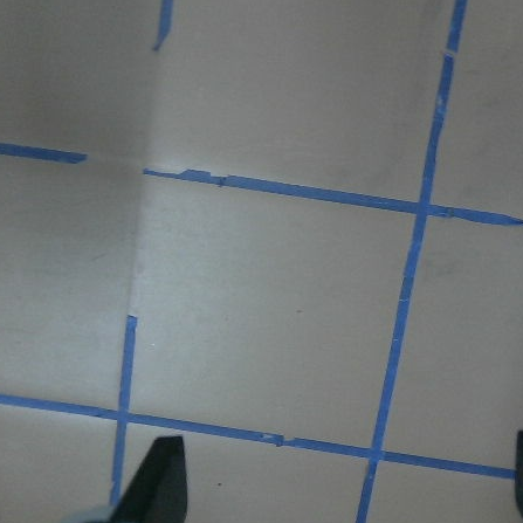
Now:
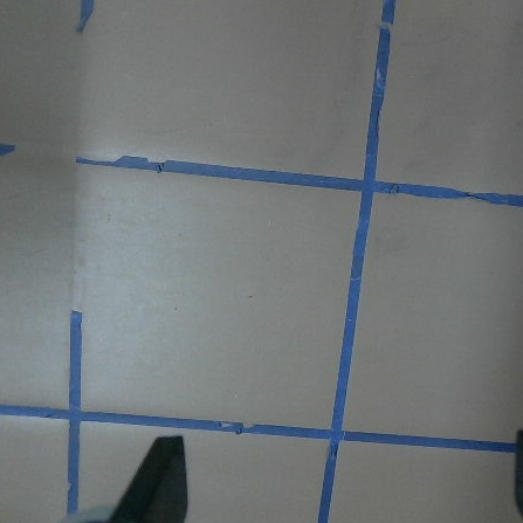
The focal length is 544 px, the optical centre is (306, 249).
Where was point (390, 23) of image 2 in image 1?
[454, 51]
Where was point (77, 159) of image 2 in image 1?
[144, 171]
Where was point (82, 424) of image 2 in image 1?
[129, 425]
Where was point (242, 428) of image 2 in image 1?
[283, 441]
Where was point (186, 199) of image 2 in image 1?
[244, 213]
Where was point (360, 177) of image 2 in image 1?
[416, 199]
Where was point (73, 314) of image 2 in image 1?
[128, 318]
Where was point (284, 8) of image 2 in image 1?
[351, 33]
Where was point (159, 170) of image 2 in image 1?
[221, 184]
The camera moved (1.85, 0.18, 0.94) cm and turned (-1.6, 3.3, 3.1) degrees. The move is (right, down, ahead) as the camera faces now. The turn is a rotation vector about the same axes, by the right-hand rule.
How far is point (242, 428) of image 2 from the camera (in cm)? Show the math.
Match in image 1: (283, 441)
Lens distortion: small
Without the rotation = (283, 441) rotated by (1.6, -3.3, -3.1) degrees = (262, 427)
Disparity in x = 262 − 242 = 20 px
Pixels from centre = 262 − 306 = -44 px
Depth = (focal length × move right − pixels from centre × move ahead) ÷ disparity = (544 × 1.85 − (-44) × 0.94) ÷ 20 = (1006.4 − (-41.36)) ÷ 20 = 1047.76 ÷ 20 = 52.4 cm
